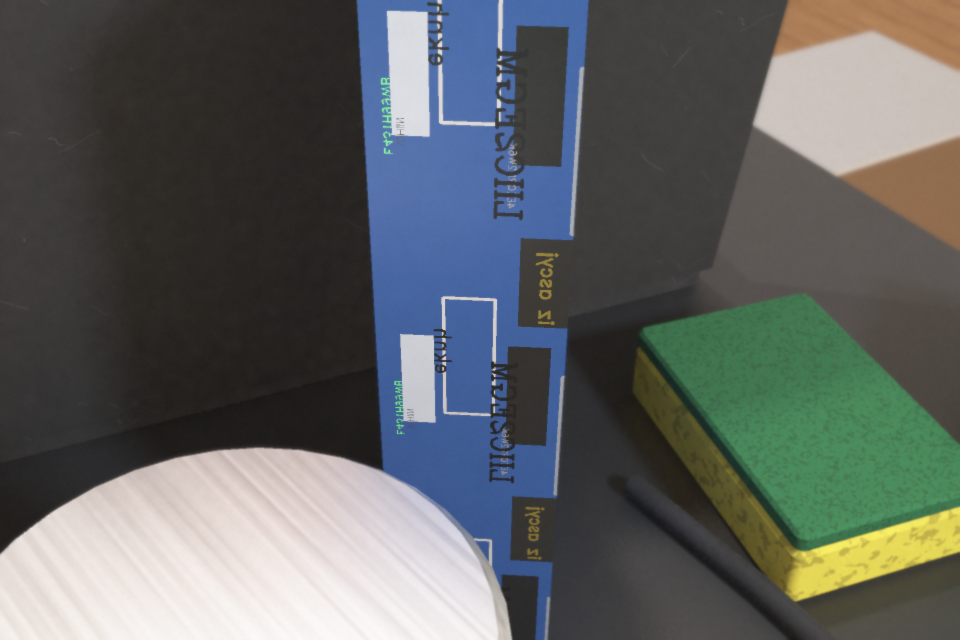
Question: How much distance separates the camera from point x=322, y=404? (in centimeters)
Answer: 37.0 centimetres

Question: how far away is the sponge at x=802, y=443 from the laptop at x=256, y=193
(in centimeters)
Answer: 16.1 centimetres

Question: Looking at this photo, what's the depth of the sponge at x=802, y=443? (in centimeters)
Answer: 31.9 centimetres

